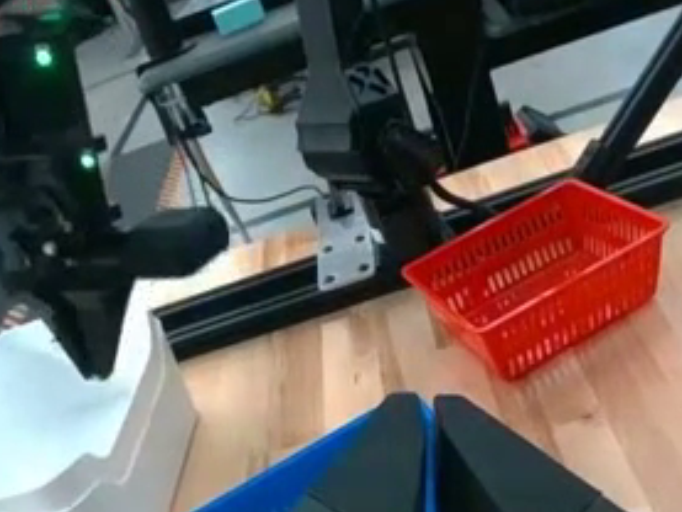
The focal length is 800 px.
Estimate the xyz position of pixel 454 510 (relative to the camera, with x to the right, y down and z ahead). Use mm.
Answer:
(12, 27, 85)

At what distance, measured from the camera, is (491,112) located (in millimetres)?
1020

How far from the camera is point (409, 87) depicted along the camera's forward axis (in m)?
0.99

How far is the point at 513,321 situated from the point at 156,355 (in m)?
0.24

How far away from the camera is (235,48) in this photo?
99.4 cm

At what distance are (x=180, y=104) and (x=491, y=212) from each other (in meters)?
0.51

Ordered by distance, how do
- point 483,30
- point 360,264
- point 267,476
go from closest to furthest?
point 267,476 < point 360,264 < point 483,30

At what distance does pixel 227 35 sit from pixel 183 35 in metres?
0.07

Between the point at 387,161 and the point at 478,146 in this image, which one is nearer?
the point at 387,161

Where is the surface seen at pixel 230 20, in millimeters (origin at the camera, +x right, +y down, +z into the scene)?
(-143, -304, 1048)

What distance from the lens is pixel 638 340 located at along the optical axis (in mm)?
506

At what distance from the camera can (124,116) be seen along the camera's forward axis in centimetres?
414.1

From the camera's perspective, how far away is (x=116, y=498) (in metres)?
0.46

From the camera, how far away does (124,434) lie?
0.48 m

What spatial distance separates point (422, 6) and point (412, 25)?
1.00 inches

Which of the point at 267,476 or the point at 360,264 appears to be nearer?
the point at 267,476

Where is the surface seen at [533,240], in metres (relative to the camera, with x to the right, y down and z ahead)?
(0.146, -0.012, 0.606)

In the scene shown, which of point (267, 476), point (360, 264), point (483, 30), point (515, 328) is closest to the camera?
point (267, 476)

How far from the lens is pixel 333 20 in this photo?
0.56 m

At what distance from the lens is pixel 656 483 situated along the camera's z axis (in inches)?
16.16

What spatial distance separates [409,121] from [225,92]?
1.519 feet

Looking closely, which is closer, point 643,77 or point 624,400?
point 624,400

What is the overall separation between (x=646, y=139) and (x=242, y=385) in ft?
1.34
